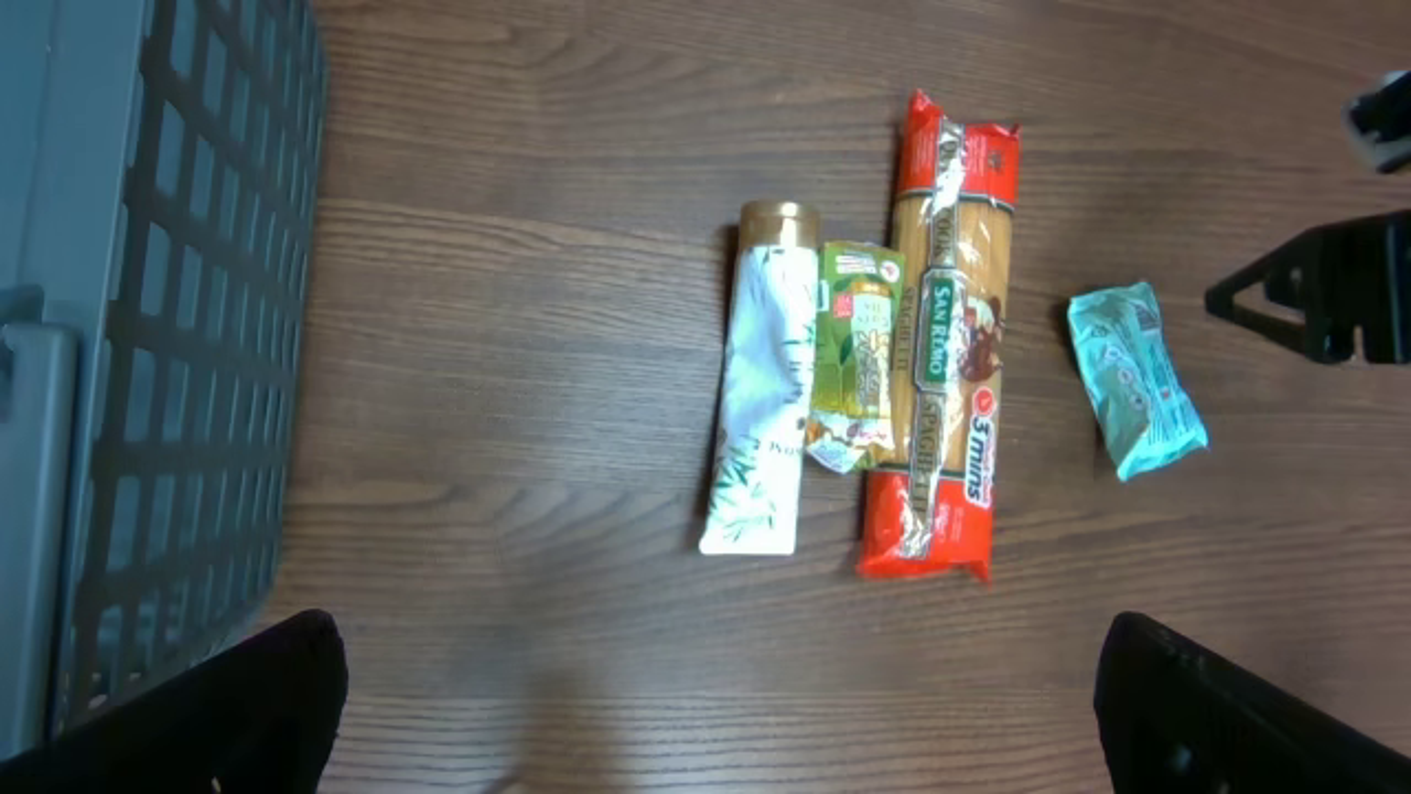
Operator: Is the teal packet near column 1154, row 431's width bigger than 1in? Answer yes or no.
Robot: Yes.
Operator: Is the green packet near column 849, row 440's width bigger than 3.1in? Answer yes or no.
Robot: No.
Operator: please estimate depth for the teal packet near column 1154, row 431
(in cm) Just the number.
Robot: 47.0
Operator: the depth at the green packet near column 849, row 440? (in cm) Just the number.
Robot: 42.8
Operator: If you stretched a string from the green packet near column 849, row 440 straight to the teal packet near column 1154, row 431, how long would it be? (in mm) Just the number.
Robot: 214
